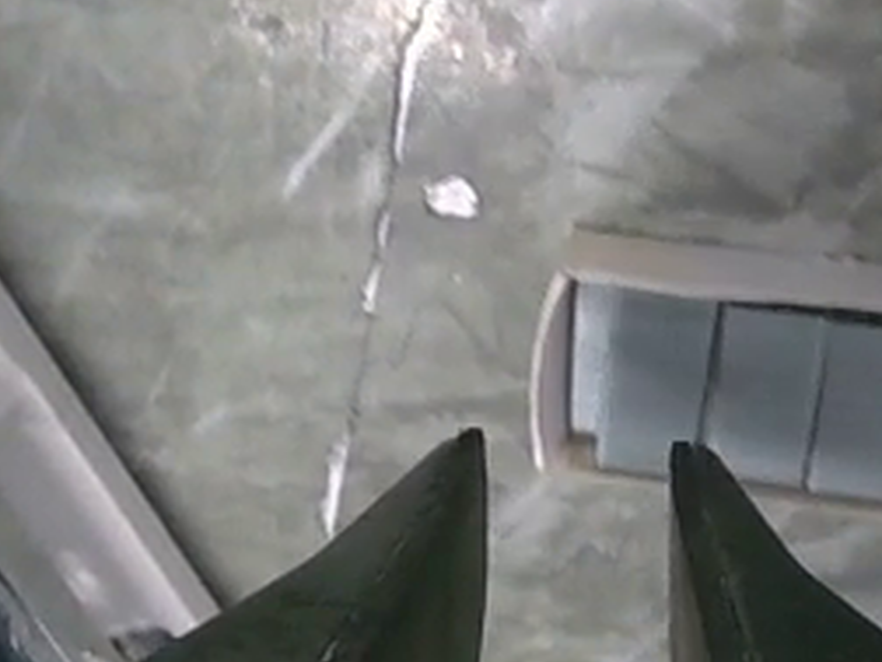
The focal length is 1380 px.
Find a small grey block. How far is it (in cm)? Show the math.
Pixel: (761, 404)
Edges: (713, 387), (816, 403)
Apparent span = sqrt((816 - 713)^2 + (403 - 387)^2) = 104 px
Physical span: about 1.3 cm
Distance from the camera = focal length * physical span / apparent span = 1380 * 1.3 / 104 = 17.2 cm
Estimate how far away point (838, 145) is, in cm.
17.2
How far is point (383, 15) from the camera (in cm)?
17.2
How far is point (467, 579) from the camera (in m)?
0.136
